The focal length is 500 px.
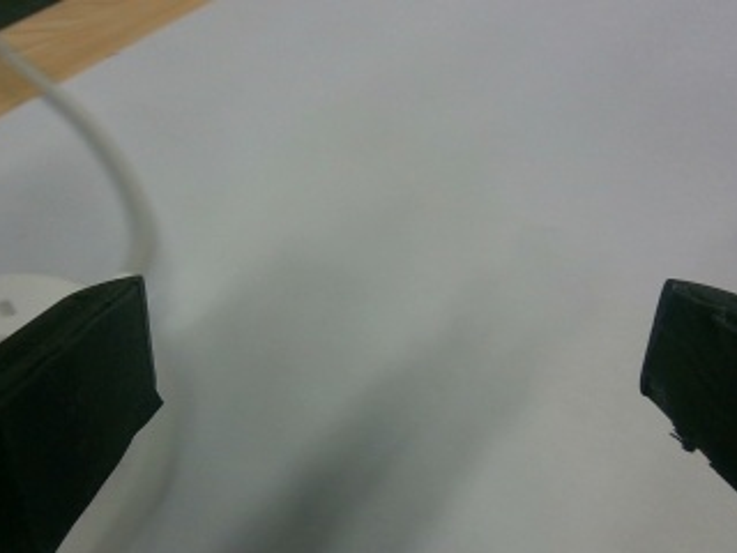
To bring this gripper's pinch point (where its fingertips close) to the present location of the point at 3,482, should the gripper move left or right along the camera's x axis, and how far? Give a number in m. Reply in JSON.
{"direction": "left", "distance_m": 0.049}

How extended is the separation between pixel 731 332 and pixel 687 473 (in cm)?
15.0

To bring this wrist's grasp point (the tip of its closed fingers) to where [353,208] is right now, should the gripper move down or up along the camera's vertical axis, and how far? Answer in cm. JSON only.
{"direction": "up", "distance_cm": 4.0}

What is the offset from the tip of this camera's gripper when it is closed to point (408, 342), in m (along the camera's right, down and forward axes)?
(0.011, 0.019, 0.093)

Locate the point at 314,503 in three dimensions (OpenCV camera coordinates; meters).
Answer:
(-0.019, 0.080, 0.176)

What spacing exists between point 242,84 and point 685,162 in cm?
23.8

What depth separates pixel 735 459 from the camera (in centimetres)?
7.2

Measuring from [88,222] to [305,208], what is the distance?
0.100 m

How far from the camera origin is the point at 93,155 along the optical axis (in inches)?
9.53

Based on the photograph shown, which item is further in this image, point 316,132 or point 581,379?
point 316,132

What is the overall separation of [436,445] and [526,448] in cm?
3.4

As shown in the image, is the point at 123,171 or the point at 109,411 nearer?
the point at 109,411

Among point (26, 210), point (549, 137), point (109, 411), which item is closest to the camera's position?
point (109, 411)

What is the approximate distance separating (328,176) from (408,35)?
4.62 inches

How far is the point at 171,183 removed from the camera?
238 mm

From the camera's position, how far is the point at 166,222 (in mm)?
227

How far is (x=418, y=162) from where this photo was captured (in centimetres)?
25.3

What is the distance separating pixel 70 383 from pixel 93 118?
0.233m

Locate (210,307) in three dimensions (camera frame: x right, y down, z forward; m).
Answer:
(-0.067, 0.013, 0.208)

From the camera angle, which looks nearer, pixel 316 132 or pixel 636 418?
pixel 636 418

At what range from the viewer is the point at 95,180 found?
23.5cm

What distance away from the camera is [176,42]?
0.935 feet

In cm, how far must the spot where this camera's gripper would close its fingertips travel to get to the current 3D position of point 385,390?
9.1

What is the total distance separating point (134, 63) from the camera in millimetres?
275

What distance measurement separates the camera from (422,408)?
19.4 centimetres

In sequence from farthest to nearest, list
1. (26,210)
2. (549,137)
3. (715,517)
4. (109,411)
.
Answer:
(549,137) → (26,210) → (715,517) → (109,411)

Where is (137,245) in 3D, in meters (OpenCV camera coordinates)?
(-0.104, -0.014, 0.220)
